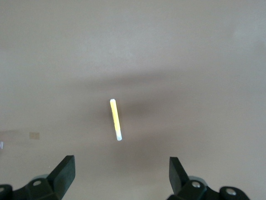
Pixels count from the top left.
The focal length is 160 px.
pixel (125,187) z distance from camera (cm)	55.8
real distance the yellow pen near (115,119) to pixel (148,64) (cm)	19.2
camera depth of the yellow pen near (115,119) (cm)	49.2
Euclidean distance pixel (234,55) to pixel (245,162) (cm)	37.7
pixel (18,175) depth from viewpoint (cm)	52.2
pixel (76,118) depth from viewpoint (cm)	49.1
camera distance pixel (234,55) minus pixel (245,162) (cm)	-8.9
